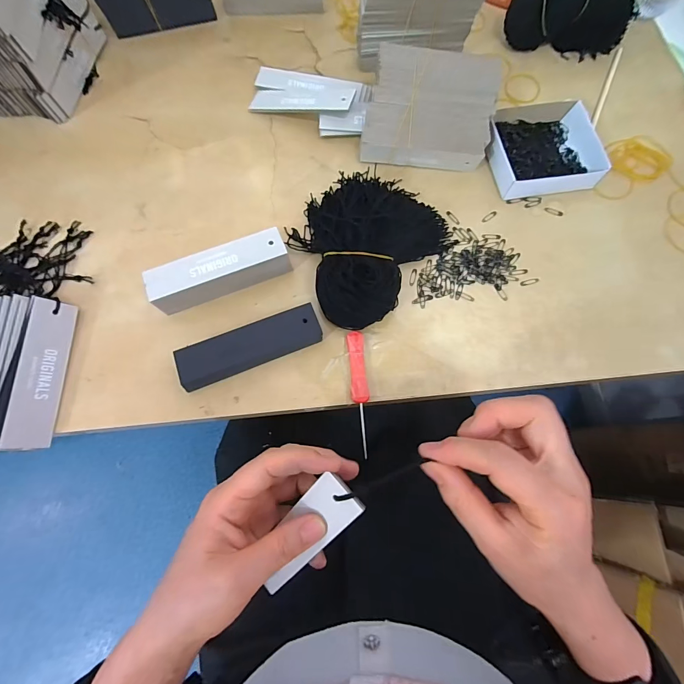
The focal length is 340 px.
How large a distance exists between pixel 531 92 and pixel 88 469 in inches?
51.08

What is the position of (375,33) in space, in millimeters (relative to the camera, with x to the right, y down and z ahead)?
(39, -356, 395)

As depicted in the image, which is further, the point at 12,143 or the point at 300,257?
the point at 12,143

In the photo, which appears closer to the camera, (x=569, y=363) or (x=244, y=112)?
(x=569, y=363)

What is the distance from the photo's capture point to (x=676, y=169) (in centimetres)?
39.0

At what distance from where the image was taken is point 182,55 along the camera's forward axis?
434mm

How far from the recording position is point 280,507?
0.252 metres

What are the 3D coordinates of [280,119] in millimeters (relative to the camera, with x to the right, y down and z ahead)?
(-73, -261, 402)

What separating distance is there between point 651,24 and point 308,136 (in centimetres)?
49.3

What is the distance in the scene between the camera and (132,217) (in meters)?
0.361

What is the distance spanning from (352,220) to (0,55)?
368 millimetres

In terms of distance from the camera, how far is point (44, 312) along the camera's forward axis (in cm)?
30.3

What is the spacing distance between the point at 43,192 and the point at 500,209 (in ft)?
1.618

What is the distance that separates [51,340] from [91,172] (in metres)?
0.201

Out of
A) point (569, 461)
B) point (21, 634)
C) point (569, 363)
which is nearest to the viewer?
point (569, 461)

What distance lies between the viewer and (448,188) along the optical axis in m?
0.377

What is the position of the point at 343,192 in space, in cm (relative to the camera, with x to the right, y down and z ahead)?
(0.1, -15.0, 34.3)

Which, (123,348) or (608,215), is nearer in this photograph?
(123,348)

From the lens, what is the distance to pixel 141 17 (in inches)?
17.10

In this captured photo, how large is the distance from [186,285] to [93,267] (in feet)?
0.390

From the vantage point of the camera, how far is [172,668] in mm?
210

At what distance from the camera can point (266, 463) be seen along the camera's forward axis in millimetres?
211

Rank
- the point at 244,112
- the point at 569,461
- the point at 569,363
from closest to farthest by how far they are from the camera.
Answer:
the point at 569,461 < the point at 569,363 < the point at 244,112
